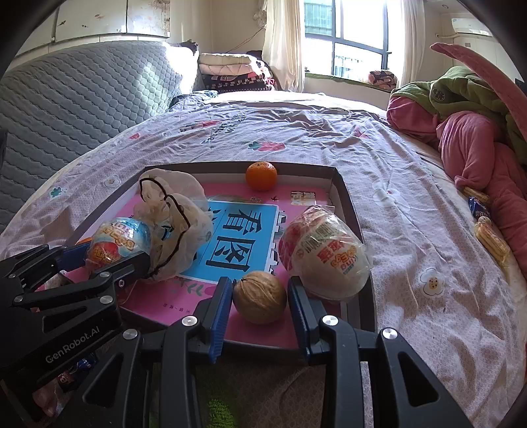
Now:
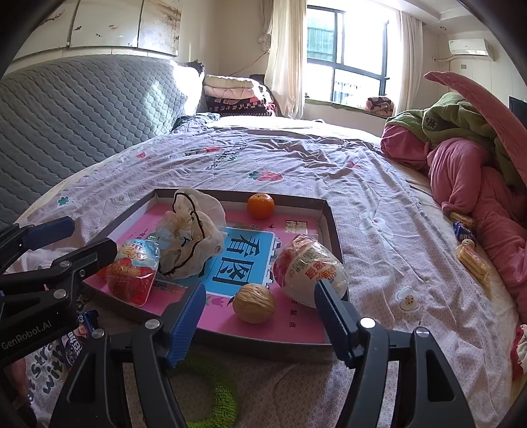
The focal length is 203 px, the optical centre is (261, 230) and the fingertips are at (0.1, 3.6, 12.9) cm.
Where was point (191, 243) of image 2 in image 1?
[174, 234]
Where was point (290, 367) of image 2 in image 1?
[300, 371]
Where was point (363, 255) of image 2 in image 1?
[380, 230]
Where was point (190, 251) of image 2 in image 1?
[174, 244]
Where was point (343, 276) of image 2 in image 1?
[365, 261]
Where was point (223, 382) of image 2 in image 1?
[218, 395]
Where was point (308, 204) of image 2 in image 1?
[315, 172]
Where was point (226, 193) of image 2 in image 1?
[222, 164]
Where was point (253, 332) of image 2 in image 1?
[258, 335]
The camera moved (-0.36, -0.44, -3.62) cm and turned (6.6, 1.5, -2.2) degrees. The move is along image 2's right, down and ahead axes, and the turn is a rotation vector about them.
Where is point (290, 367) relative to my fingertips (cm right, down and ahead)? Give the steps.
Same point in image 1: (300, 371)
Lens distortion: large, but it has little effect on this depth
With the camera's turn undone = (300, 371) rotated by (-6.6, -1.5, 2.2) degrees = (292, 410)
Disparity in y = 410 - 367 = 43 px
Pixels from centre = 410 - 230 = 180 px
Depth = (focal length * move down - pixels from centre * move ahead) / disparity = (203 * (-0.44) - 180 * (-3.62)) / 43 = (-89.32 - (-651.6)) / 43 = 562.28 / 43 = 13.1 cm
Right of the camera ≈ 2.2 cm
Down from the camera ≈ 10.7 cm
From the fingertips = (right, down, depth) - fingertips = (2.2, 10.7, 13.1) - (0.1, 3.6, 12.9) = (2.1, 7.1, 0.2) cm
Between the fingers? no
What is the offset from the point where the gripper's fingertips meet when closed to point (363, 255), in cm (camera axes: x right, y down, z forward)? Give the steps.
Same point in image 1: (380, 230)
Lens distortion: too large to triangulate
Depth ≈ 23.7 cm
Right of the camera ≈ 13.1 cm
Down from the camera ≈ 3.2 cm
From the fingertips = (right, down, depth) - fingertips = (13.1, 3.2, 23.7) - (0.1, 3.6, 12.9) = (13.0, -0.4, 10.8) cm
Between the fingers? no
